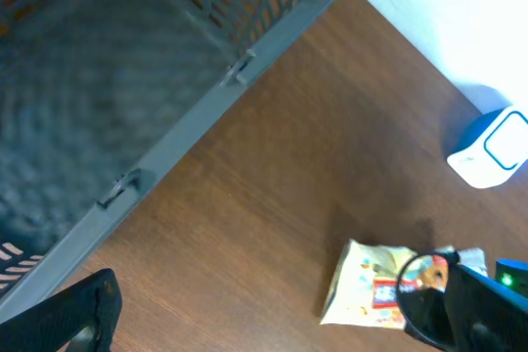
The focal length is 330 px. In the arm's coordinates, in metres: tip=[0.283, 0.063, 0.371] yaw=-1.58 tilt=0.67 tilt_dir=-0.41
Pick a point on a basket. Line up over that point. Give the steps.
Basket: pixel (105, 67)
Spot straight below the gripper: (201, 234)
Gap right in the image ~ -0.133 m
Gap up in the image ~ 0.214 m
Image right, in the arm's axes = (cos(yaw), sin(yaw)) = (cos(-1.58), sin(-1.58)) = (-0.009, -1.000)
Image up, in the arm's axes = (-sin(yaw), cos(yaw)) = (1.000, -0.009)
Move = gap right * image right + gap up * image up = -0.133 * (-0.009, -1.000) + 0.214 * (1.000, -0.009) = (0.215, 0.131) m
Goal = tip + move = (0.283, 0.063) + (0.215, 0.131) = (0.498, 0.194) m
Length of the move = sqrt(0.215**2 + 0.131**2) = 0.252 m
Already lined up (within 0.02 m)? 0.252 >= 0.02, so no
